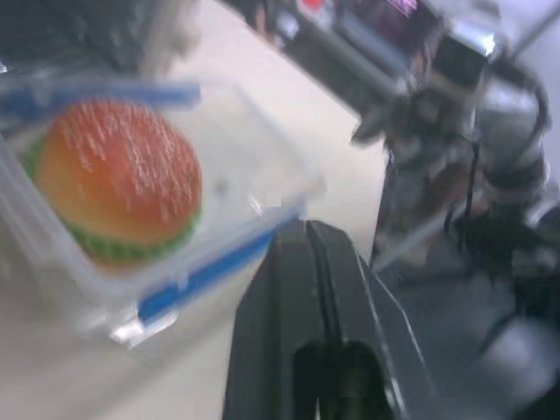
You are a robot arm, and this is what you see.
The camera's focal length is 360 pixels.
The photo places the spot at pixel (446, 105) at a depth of 29.0 cm.
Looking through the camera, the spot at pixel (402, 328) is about 6.3 cm away.
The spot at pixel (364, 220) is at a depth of 41.1 cm.
